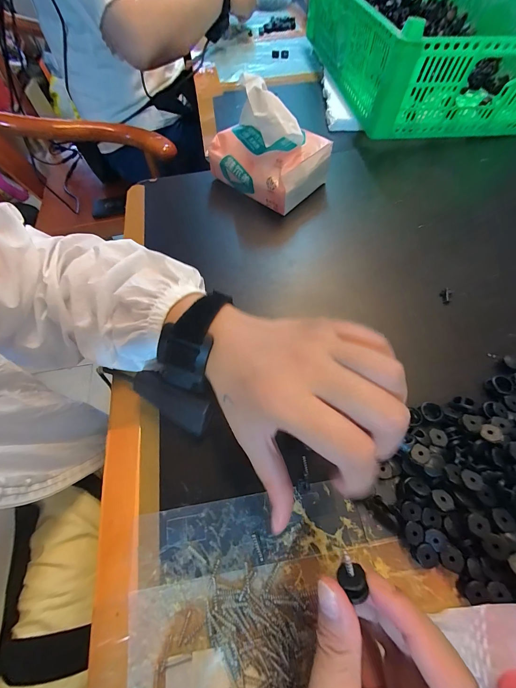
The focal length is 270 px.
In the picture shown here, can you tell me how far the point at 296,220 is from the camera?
0.35 metres

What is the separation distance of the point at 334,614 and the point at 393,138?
546 millimetres

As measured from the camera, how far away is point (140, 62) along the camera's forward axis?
611mm

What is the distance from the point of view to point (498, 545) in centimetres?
16.7

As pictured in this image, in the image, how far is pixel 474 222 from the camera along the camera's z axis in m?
0.34

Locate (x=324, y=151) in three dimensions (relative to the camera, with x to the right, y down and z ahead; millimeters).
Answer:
(81, -236, 335)

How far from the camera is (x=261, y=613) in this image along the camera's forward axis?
6.50 inches

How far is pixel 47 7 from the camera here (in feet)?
1.82

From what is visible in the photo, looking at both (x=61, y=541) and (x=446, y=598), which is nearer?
(x=446, y=598)

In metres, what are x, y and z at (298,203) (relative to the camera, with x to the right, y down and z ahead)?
(0.052, -0.184, 0.355)

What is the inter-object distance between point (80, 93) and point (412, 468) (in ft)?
3.37

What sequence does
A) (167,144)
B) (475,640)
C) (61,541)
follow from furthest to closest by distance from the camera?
(167,144) → (61,541) → (475,640)

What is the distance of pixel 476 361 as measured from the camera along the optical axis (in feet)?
0.81

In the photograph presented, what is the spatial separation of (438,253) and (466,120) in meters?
0.26

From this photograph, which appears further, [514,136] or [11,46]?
[11,46]

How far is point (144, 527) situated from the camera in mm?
192

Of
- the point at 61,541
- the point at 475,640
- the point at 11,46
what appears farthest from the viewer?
the point at 11,46

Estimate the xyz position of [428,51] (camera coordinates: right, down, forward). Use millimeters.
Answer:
(202, -348, 329)

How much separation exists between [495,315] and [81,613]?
482 millimetres

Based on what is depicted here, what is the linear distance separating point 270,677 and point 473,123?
656 millimetres

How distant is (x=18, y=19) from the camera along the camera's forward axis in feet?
2.23

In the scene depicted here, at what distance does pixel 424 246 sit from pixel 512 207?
0.15 m
